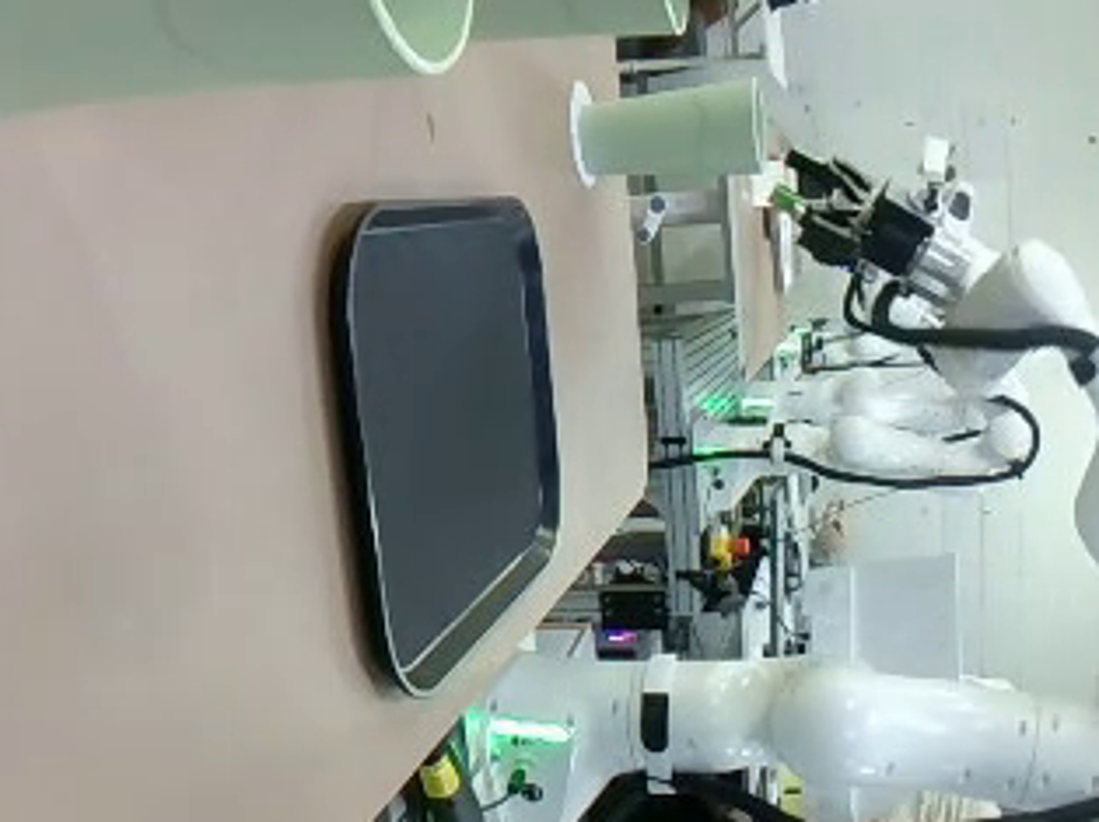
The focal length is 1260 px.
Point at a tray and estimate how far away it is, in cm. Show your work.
Position in the image: (449, 438)
Endpoints: (426, 202), (466, 652)
Span in the image = sqrt((466 - 426)^2 + (652 - 202)^2) = 452 px
Actual span ≈ 26.1 cm
Distance = focal length * actual span / span in the image = 1260 * 26.1 / 452 = 72.8 cm
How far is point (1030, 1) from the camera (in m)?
4.14
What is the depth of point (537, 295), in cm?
85.0
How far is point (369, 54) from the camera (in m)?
0.27
